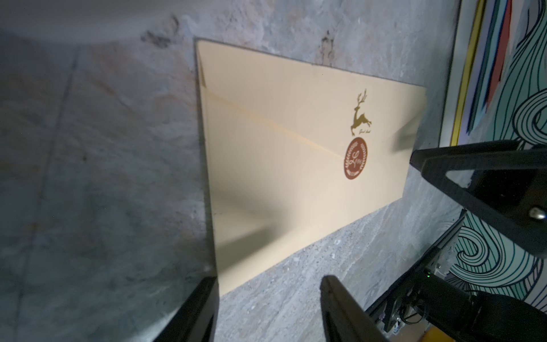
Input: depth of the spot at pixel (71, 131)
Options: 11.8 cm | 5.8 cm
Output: 5.8 cm
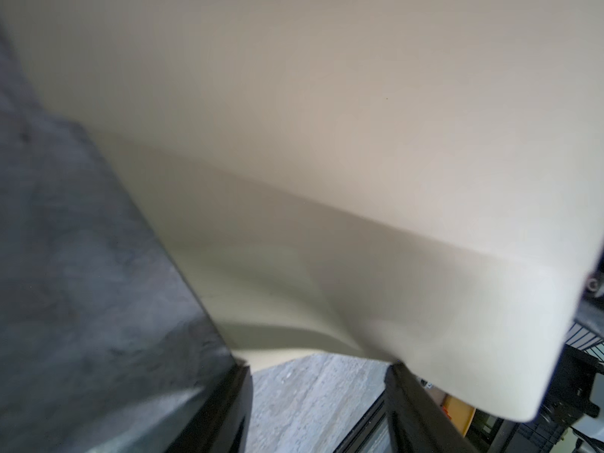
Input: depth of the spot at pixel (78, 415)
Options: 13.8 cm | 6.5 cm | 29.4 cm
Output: 6.5 cm
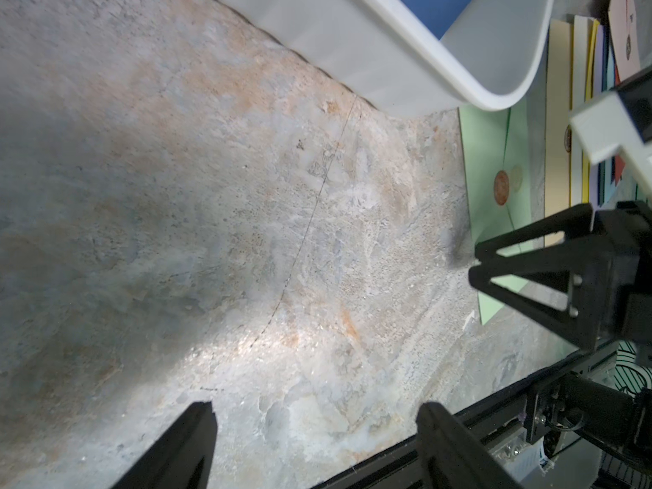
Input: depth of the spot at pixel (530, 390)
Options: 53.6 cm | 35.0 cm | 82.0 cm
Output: 35.0 cm
